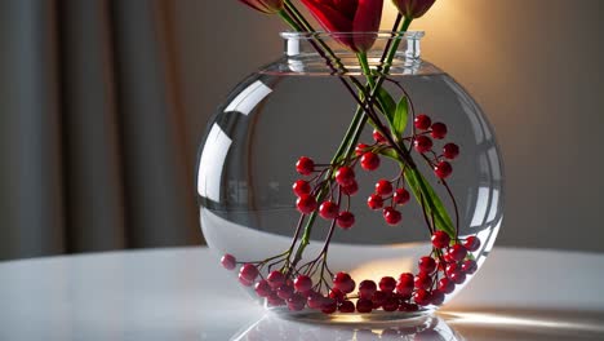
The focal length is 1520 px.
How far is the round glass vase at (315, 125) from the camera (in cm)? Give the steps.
Opposite edges: (197, 160), (501, 160)
True span ≈ 18.6 cm
Span in the image = 501 − 197 = 304 px
Distance = focal length × true span ÷ span in the image = 1520 × 18.6 ÷ 304 = 93.0 cm
